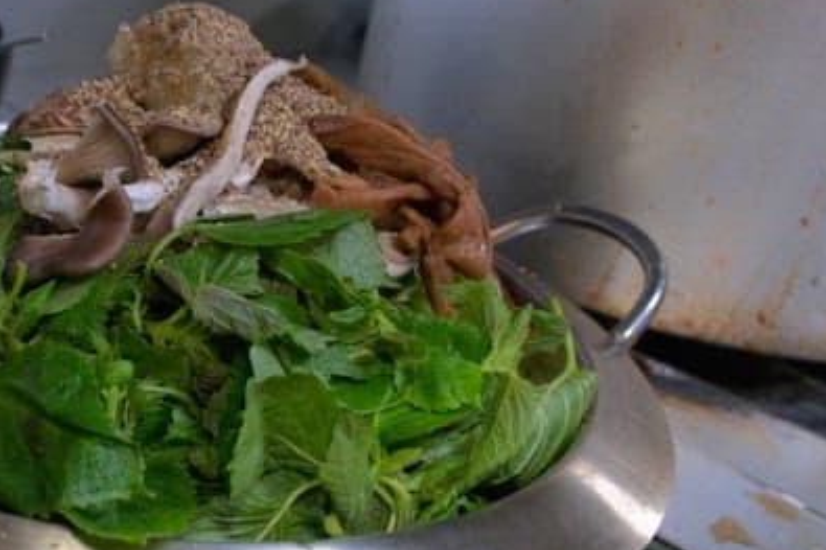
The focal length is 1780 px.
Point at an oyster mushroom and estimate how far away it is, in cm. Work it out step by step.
Pixel: (231, 143)
Endpoints: (176, 226), (281, 59)
Span in the image = √((281 - 176)² + (226 - 59)²) = 197 px
Actual span ≈ 6.5 cm
Distance from the camera = focal length × actual span / span in the image = 1780 × 6.5 / 197 = 58.7 cm
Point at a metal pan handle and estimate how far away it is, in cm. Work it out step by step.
Pixel: (620, 237)
Endpoints: (544, 208), (659, 308)
Span in the image = √((659 - 544)² + (308 - 208)²) = 152 px
Actual span ≈ 5.7 cm
Distance from the camera = focal length × actual span / span in the image = 1780 × 5.7 / 152 = 66.8 cm
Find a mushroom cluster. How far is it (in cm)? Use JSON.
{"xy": [228, 153], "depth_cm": 58.6}
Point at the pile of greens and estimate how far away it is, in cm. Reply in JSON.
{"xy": [157, 369], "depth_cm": 52.7}
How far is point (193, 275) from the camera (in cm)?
54.0
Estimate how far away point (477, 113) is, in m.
0.797
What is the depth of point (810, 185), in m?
0.725
